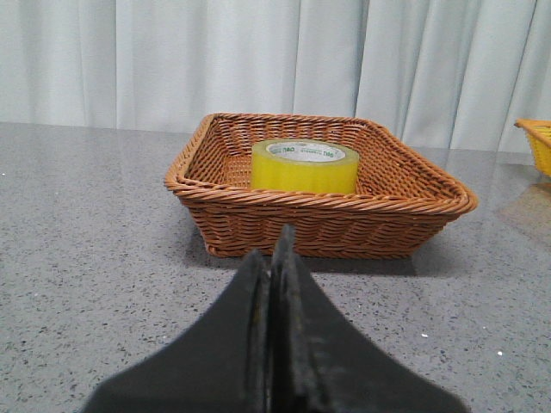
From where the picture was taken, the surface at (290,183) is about 38.7 centimetres away.
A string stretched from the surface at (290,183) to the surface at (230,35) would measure 43.0 centimetres.
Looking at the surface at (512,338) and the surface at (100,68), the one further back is the surface at (100,68).
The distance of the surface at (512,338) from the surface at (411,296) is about 6.6 centimetres.
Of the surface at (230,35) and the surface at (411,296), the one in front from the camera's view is the surface at (411,296).
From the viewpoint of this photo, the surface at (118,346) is 23.9 centimetres away.
